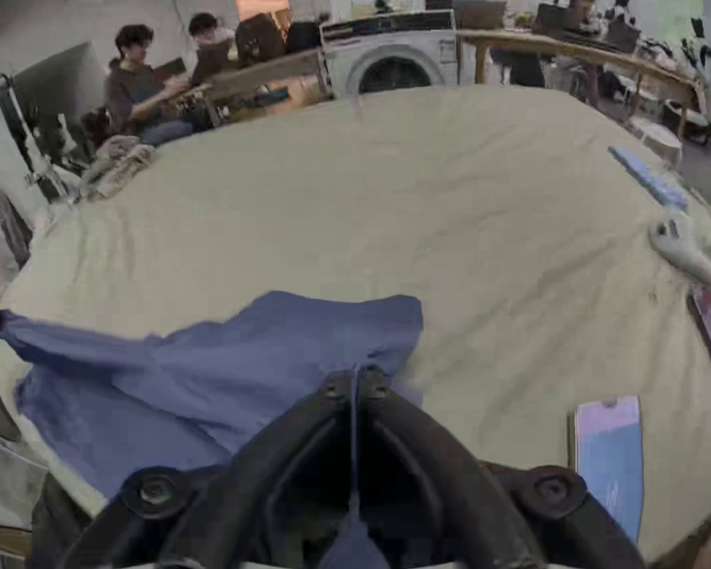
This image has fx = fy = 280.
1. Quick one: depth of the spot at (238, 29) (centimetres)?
92.5
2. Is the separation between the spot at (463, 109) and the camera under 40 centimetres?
no
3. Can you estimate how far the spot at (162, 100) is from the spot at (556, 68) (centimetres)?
277.9
